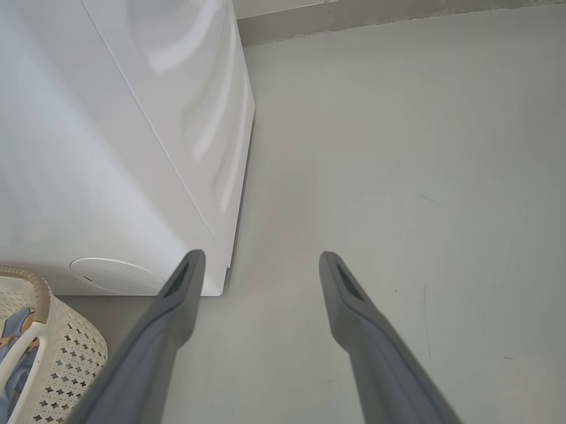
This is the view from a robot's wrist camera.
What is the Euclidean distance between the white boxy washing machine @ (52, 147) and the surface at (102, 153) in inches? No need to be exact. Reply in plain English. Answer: A string stretched from the white boxy washing machine @ (52, 147) to the surface at (102, 153) would measure 1 inch.
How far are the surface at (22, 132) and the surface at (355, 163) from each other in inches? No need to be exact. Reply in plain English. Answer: The real-world distance between the surface at (22, 132) and the surface at (355, 163) is approximately 17 inches.
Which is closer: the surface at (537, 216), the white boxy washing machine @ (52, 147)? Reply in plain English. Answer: Looking at the surface at (537, 216) and the white boxy washing machine @ (52, 147), the camera sits closer to the white boxy washing machine @ (52, 147).
